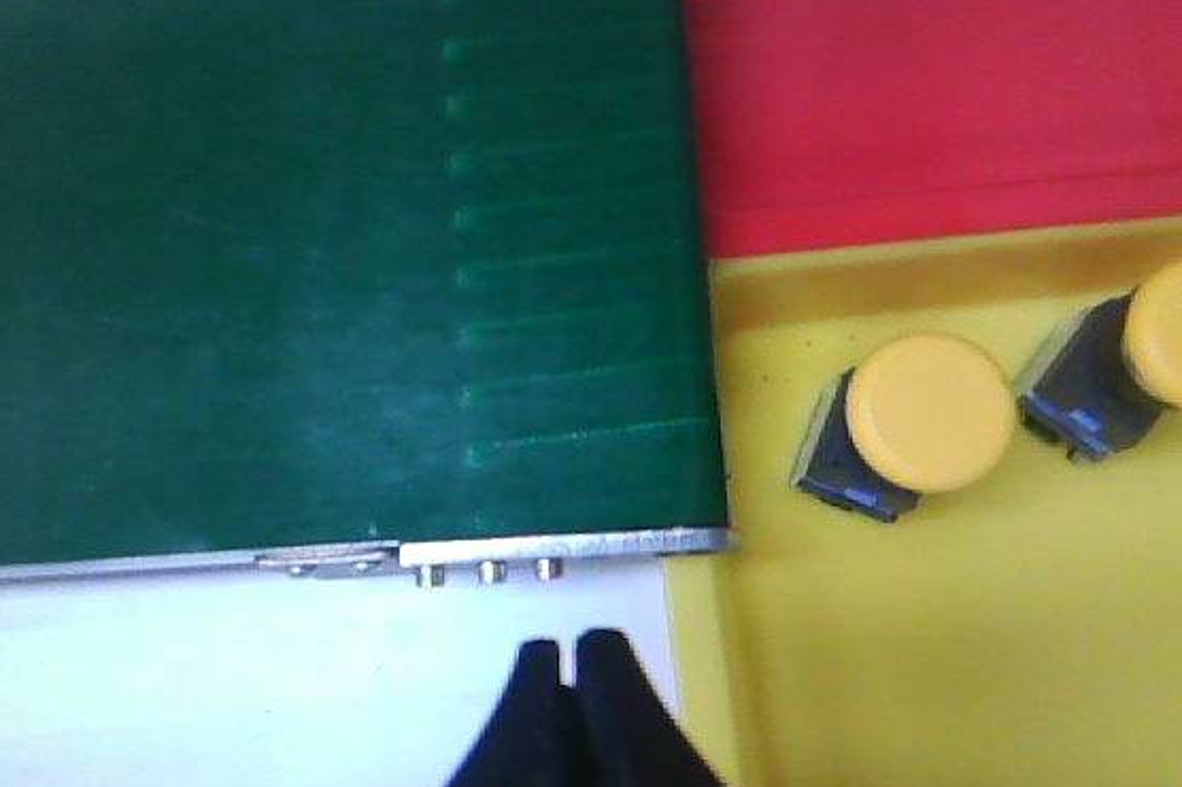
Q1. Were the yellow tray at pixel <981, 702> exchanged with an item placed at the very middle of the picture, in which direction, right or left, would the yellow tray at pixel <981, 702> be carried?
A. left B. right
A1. A

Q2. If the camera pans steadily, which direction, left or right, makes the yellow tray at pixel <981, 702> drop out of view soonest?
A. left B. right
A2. A

